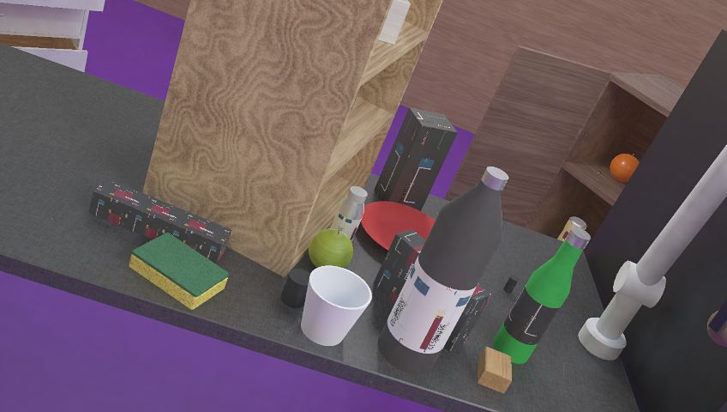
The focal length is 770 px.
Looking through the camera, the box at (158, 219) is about 1.101 meters away.
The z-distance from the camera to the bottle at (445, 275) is 0.992 meters.
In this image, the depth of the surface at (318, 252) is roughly 1.171 meters.
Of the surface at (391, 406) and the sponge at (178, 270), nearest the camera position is the sponge at (178, 270).
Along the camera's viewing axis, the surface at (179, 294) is 1.023 meters out.
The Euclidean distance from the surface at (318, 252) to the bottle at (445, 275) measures 0.250 meters.
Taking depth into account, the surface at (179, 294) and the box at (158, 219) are 0.135 meters apart.
